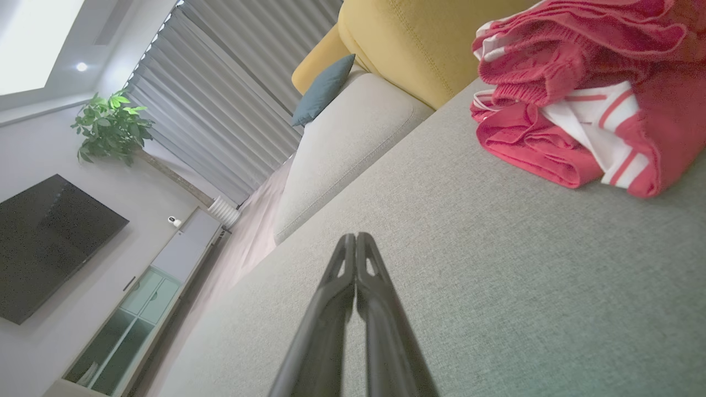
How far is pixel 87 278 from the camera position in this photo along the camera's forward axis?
6.955 ft

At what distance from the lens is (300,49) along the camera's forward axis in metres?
3.308

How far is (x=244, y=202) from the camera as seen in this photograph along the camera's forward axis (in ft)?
13.746

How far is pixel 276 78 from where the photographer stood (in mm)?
3451

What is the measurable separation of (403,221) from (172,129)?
14.475 ft

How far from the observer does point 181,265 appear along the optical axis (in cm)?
252.4

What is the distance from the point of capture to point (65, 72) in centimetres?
276.1

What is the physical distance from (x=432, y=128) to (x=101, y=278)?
2.936 m

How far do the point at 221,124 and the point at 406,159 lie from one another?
399.5 centimetres

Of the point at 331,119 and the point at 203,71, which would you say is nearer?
the point at 331,119

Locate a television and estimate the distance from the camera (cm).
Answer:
(50, 243), 199.0 cm

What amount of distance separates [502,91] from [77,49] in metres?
4.265

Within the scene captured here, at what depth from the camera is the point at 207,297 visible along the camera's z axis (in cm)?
219.6

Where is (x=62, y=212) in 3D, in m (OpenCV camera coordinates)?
(-2.459, -0.073, 2.186)

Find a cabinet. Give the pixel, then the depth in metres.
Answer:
(144, 298), 2.109 metres

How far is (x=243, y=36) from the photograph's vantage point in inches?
125.69

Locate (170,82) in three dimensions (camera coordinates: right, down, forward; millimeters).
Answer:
(-2321, -1751, 3369)

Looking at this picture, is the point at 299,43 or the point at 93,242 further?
the point at 299,43

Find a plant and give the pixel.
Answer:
(111, 127)
